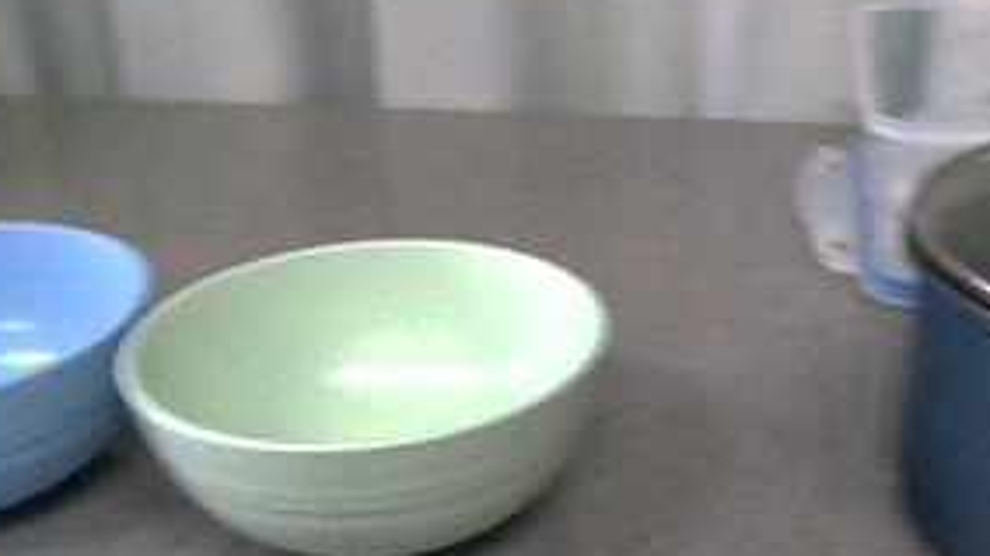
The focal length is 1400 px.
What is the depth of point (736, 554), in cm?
40.1
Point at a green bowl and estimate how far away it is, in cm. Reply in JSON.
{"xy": [355, 396], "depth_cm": 45.3}
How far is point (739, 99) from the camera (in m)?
0.763
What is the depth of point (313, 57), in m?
0.785
